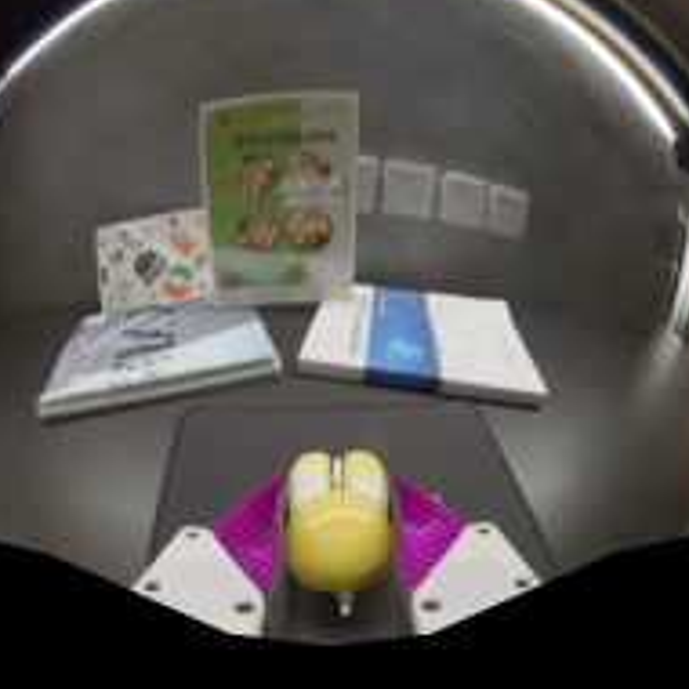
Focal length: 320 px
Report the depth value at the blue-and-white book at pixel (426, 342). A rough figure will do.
390 millimeters.
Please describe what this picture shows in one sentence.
A gripper with purple fingers is positioned around a yellow and white computer mouse on a dark mat, with books, a green and white sign and a patterned item behind it on a dark surface.
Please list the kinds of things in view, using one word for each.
Mouse, mat, books, sign, sockets, wall, table, gripper
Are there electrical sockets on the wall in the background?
Yes, there are electrical sockets on the wall.
